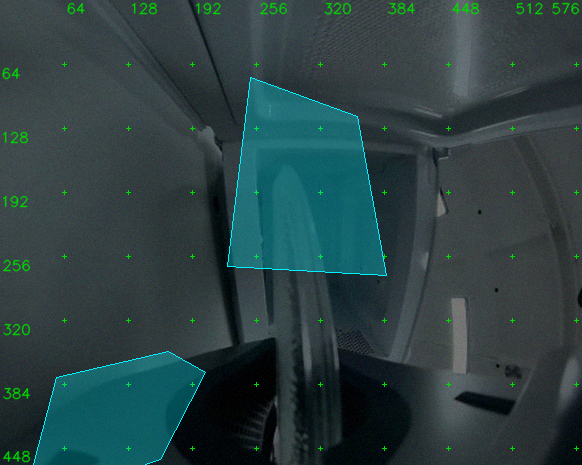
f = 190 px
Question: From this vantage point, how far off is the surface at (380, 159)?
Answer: Estimated at 8.9 inches.

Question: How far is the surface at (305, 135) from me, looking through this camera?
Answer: It's about 6.1 inches away.

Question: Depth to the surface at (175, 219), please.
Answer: Roughly 4.5 inches.

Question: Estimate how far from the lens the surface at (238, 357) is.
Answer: I'd say 3.0 inches.

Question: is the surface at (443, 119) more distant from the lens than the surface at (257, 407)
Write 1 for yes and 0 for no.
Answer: 1

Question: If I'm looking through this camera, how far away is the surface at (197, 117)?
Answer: About 4.0 inches from the camera.

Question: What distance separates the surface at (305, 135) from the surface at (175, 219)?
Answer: Around 4.8 inches.

